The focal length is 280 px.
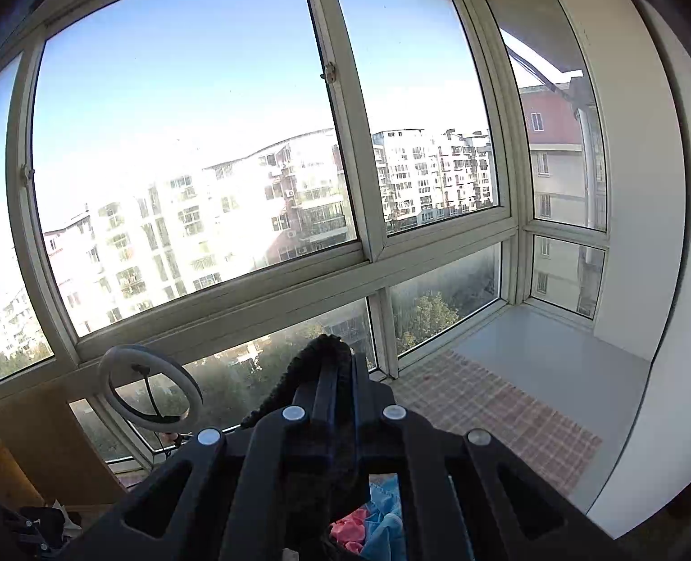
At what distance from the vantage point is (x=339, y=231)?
0.75 metres

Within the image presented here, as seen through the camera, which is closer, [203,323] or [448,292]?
[203,323]

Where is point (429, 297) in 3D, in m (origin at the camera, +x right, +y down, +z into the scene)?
(0.312, 0.062, 0.993)

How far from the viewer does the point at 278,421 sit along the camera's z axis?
0.240ft

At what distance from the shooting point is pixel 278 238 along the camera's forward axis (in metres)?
0.68

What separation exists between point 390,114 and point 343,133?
0.617ft

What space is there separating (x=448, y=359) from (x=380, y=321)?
313mm

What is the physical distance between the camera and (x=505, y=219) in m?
1.02

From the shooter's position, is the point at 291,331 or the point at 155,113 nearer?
the point at 155,113

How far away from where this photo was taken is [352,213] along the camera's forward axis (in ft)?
2.48

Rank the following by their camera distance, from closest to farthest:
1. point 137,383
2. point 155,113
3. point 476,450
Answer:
1. point 476,450
2. point 155,113
3. point 137,383

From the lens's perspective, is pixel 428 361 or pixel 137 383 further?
pixel 428 361

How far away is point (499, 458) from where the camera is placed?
55mm

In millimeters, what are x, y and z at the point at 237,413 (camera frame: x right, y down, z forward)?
(-332, 408, 736)

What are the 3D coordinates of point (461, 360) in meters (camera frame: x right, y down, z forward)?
(0.411, 0.283, 0.893)

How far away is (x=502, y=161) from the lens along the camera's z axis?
96.1 cm

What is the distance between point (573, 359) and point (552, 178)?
2.461ft

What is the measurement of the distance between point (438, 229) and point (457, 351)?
1.502 feet

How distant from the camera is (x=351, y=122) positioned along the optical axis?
61.1 centimetres

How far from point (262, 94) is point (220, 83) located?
113 mm

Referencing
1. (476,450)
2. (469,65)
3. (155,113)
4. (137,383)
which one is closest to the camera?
(476,450)

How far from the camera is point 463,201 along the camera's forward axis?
92.6 cm

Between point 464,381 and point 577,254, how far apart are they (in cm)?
74.2
